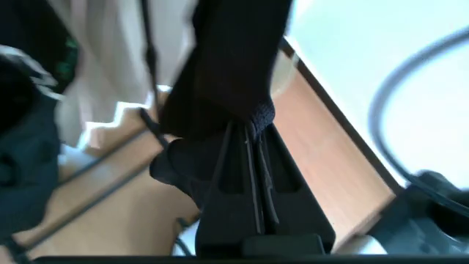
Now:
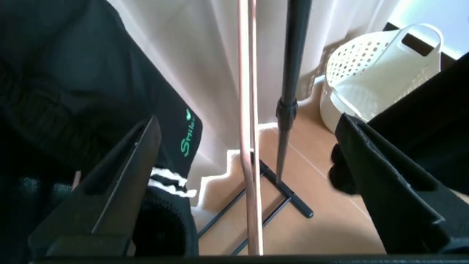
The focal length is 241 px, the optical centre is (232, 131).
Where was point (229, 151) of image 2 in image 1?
[120, 102]
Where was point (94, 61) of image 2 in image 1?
out of view
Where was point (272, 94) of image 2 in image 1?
[169, 59]
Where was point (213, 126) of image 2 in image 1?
[104, 70]
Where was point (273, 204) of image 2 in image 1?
[153, 157]
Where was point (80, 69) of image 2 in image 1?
out of view
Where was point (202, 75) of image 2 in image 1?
[95, 15]
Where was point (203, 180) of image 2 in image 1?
[88, 126]
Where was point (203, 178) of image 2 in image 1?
[89, 123]
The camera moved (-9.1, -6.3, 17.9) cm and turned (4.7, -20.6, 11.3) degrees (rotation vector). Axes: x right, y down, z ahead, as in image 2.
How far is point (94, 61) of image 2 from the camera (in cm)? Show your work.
Match in image 1: out of view, so can't triangulate
Depth ≈ 21.8 cm
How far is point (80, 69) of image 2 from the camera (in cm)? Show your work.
Match in image 1: out of view, so can't triangulate
Depth ≈ 20.3 cm
